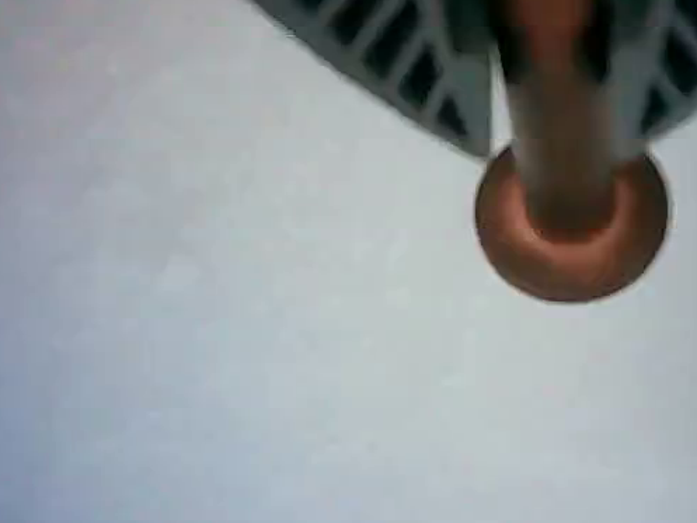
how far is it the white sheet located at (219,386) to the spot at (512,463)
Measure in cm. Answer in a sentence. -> I'd say 11.9 centimetres.
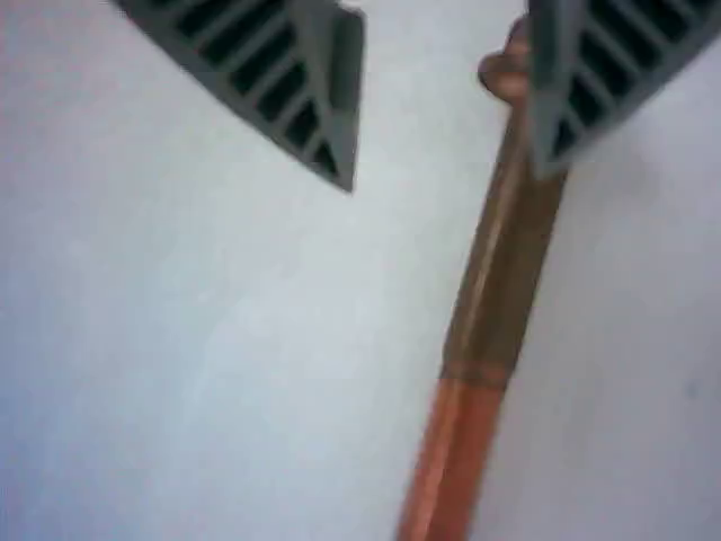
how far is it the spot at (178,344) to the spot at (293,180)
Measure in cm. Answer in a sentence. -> I'd say 7.2 centimetres.
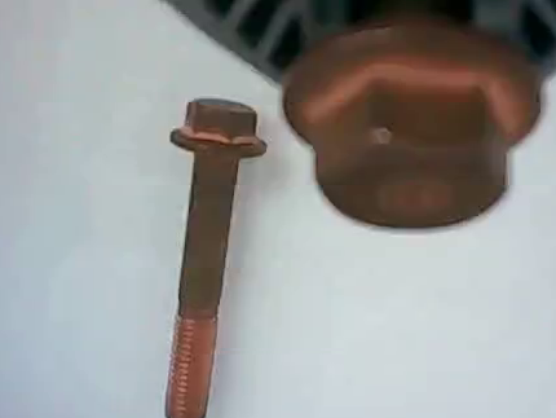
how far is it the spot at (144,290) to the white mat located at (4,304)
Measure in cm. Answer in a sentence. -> I'd say 6.4 centimetres.
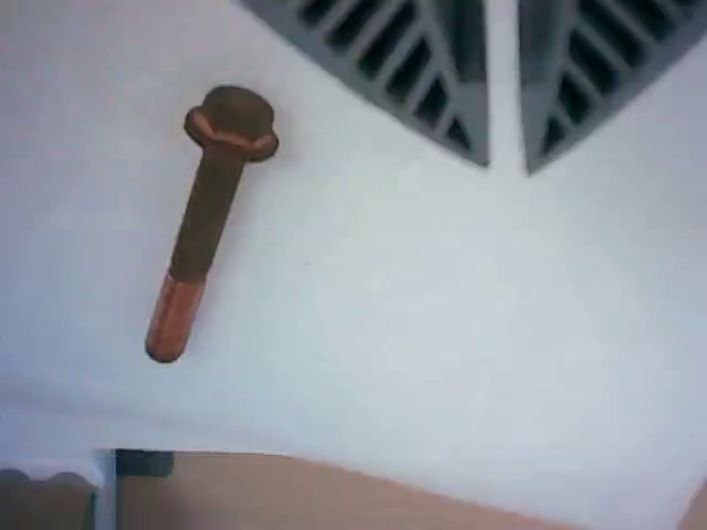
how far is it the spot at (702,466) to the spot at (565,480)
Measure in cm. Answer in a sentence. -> I'd say 4.9 centimetres.
